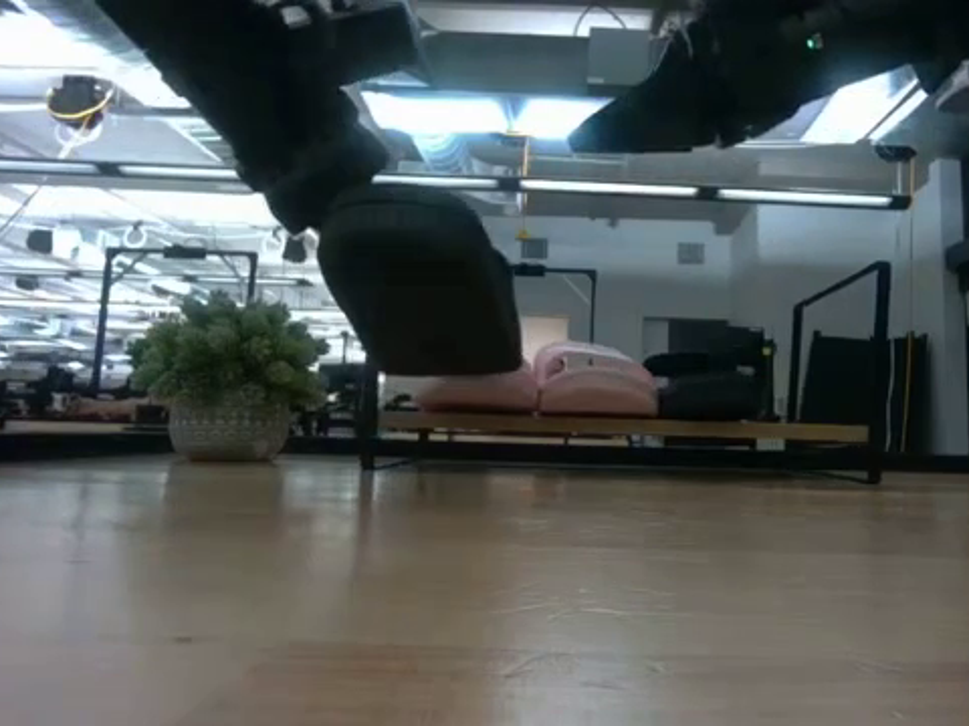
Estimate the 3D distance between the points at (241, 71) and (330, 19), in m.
0.05
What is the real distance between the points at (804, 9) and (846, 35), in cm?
2.6
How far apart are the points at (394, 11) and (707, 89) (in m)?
0.16
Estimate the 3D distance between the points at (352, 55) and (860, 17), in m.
0.26
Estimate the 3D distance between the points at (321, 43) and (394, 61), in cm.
3.5
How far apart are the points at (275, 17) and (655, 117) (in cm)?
19.2
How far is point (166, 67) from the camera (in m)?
0.30
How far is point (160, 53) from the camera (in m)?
0.29
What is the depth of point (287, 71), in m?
0.31
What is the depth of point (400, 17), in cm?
32.6
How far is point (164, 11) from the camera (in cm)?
28.0
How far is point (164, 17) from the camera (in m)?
0.28
